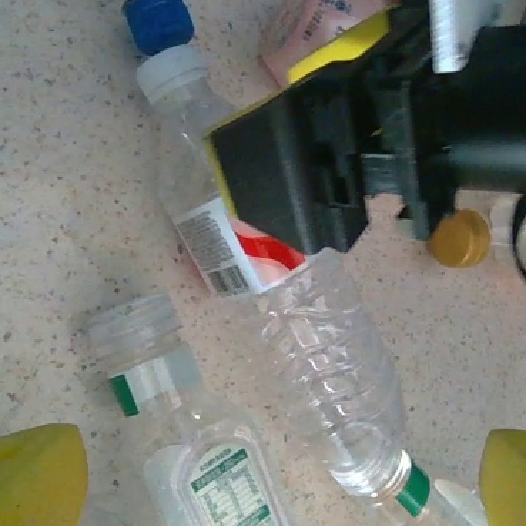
gap between jaw tips and the bottle near (196, 449), in cm? Format: JSON
=> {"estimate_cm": 15.1}
